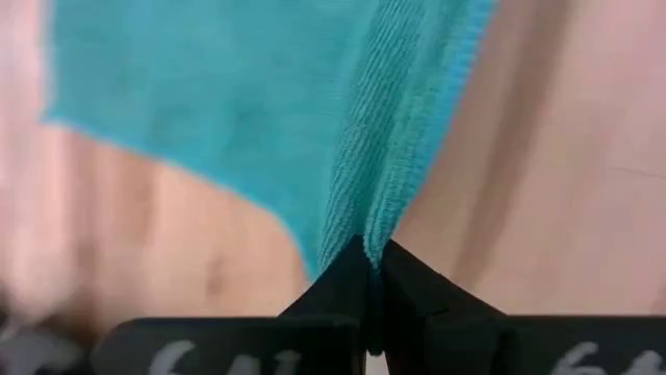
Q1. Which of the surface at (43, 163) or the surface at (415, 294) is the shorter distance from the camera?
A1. The surface at (415, 294)

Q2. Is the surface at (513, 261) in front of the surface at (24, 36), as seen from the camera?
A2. Yes

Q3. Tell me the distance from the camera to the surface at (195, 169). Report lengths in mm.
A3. 195 mm

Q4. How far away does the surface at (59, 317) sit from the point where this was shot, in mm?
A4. 261 mm

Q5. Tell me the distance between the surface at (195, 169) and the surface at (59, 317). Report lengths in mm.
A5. 187 mm

